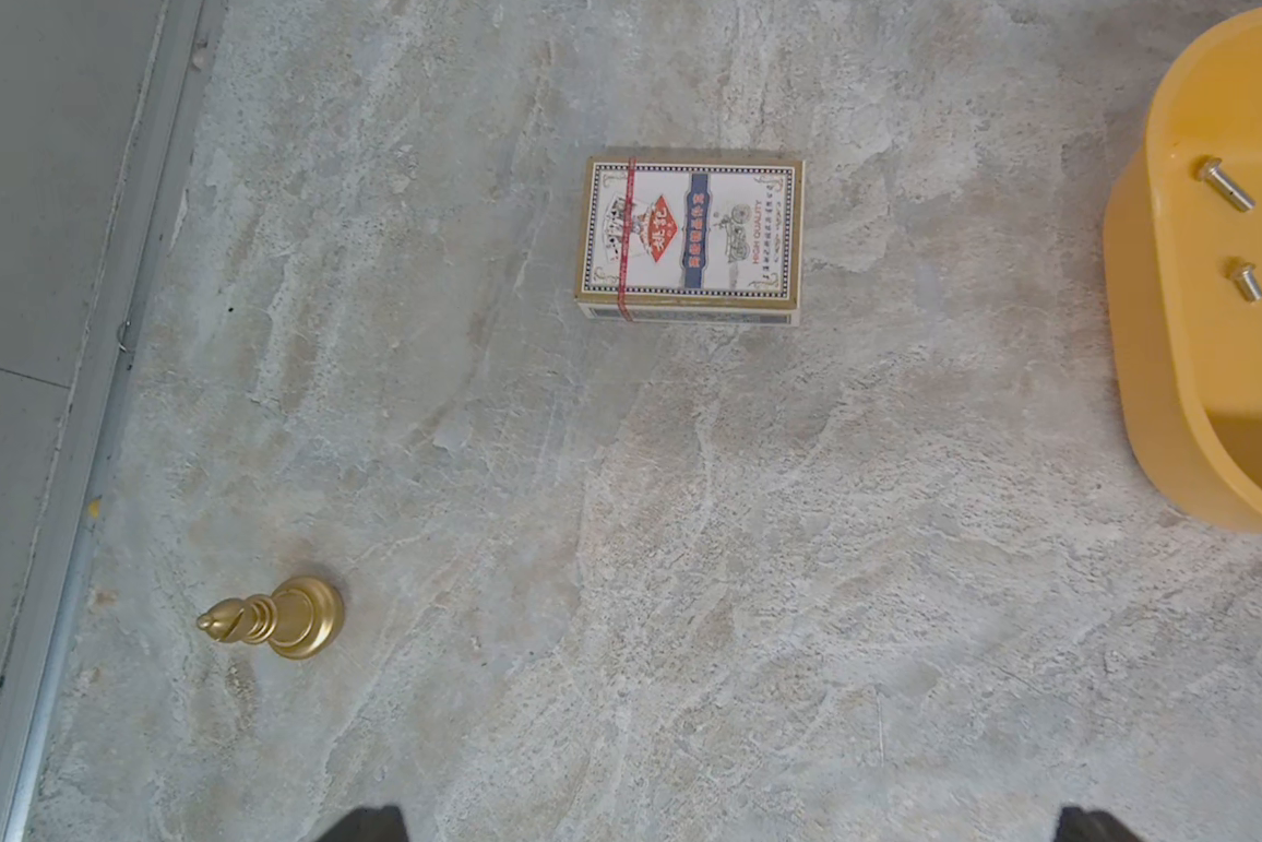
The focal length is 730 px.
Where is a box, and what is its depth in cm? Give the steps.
Location: (691, 230)
Endpoints: (582, 236), (801, 242)
Size in pixels = sqrt((801 - 582)^2 + (242 - 236)^2) = 219 px
True size: about 8.5 cm
Depth = focal length * true size / size in pixels = 730 * 8.5 / 219 = 28.3 cm
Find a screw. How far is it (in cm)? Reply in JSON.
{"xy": [1209, 172], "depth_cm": 28.1}
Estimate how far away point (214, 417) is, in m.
0.30
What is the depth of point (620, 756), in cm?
26.6
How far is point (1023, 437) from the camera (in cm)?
27.6
